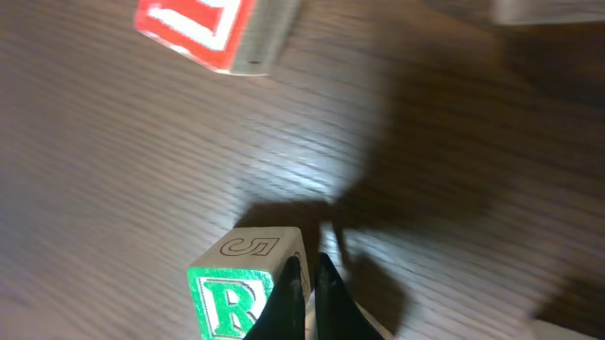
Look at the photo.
How far is the spot at (181, 310) from me, looking through this camera?
A. 20.6 cm
B. 14.3 cm
C. 29.7 cm
B.
Calculate the distance from the spot at (23, 309) to the spot at (181, 310).
A. 5.8 cm
B. 11.8 cm
C. 8.3 cm
B.
what is distance of the spot at (337, 230) to the camera
A. 24.1 cm
B. 11.0 cm
B.
Can you see whether the spot at (52, 276) or the spot at (401, 234) is farther from the camera?
A. the spot at (401, 234)
B. the spot at (52, 276)
B.
Compute the norm of the vector from the spot at (401, 234) to the spot at (337, 230).
2.2 cm
If you measured straight from the spot at (103, 36) to the spot at (582, 188) with a ruler, what would you get?
A. 17.0 cm
B. 53.8 cm
C. 30.3 cm
A.
I'm trying to figure out how much farther back the spot at (103, 36) is than the spot at (582, 188). Any idea?
A. 3.4 cm
B. 7.3 cm
C. 15.3 cm
A.
Tell me how far into the scene the spot at (23, 309) sits, measured from the camera.
A. 18.2 cm
B. 9.6 cm
A.
